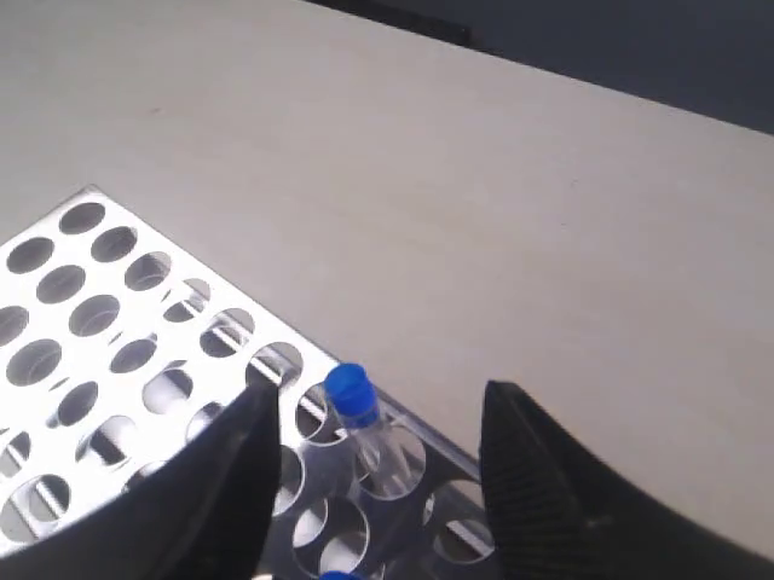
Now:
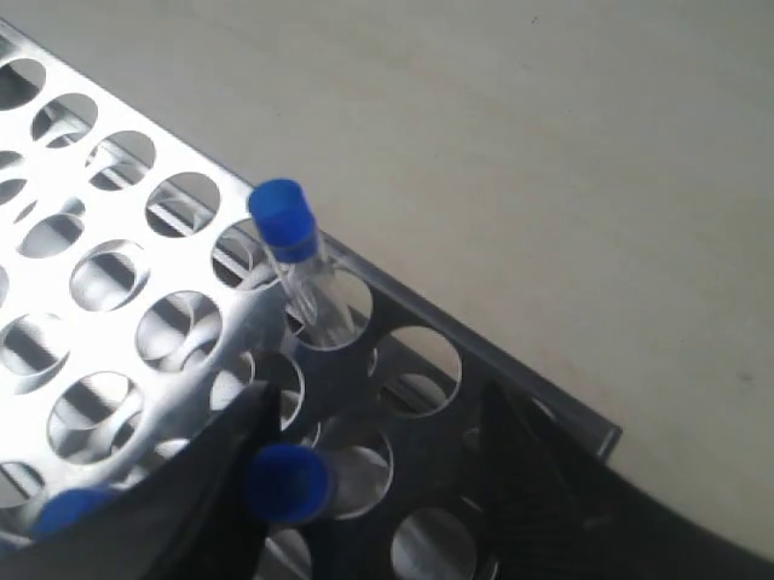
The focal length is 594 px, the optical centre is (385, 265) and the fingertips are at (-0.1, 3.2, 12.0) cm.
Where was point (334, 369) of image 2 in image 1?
[393, 516]
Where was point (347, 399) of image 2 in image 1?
[406, 544]
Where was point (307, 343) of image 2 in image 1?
[371, 492]
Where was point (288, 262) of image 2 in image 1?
[353, 428]
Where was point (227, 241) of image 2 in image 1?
[310, 392]
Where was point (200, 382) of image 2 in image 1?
[285, 523]
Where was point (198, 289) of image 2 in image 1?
[284, 443]
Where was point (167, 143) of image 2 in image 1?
[265, 318]
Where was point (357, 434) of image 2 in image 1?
[413, 575]
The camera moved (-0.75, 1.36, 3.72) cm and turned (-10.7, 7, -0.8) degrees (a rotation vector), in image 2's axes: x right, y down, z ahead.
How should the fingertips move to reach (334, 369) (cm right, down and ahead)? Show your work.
Match in image 1: (393, 516)
Lens distortion: small
Corrected for the turn = (393, 516) rotated by (10.7, -7, 0.8) degrees = (319, 394)
Parallax in y = 394 - 369 = 25 px
Pixels from centre = 394 - 265 = 129 px
Depth = (focal length × move down - pixels from centre × move ahead) / parallax = (594 × 1.36 - 129 × 3.72) / 25 = (807.84 - 479.88) / 25 = 327.96 / 25 = 13.1 cm
Right of the camera = (x - centre x) × depth / focal length = (334 - 385) × 13.1 / 594 = -1.1 cm
Down from the camera = (y - centre y) × depth / focal length = (369 - 265) × 13.1 / 594 = 2.3 cm
From the fingertips = (right, down, depth) - fingertips = (-1.1, 2.3, 13.1) - (-0.1, 3.2, 12.0) = (-1.0, -0.9, 1.1) cm
If I closed now, would that point be between the fingertips? maybe
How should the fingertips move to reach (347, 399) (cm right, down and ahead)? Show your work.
Match in image 1: (406, 544)
Lens distortion: small, but the parallax is too slight for a reliable depth
Depth ≈ 13.5 cm
Right of the camera = (x - centre x) × depth / focal length = (347 - 385) × 13.5 / 594 = -0.9 cm
Down from the camera = (y - centre y) × depth / focal length = (399 - 265) × 13.5 / 594 = 3.0 cm
From the fingertips = (right, down, depth) - fingertips = (-0.9, 3.0, 13.5) - (-0.1, 3.2, 12.0) = (-0.8, -0.2, 1.5) cm
If I closed now, would that point be between the fingertips? maybe
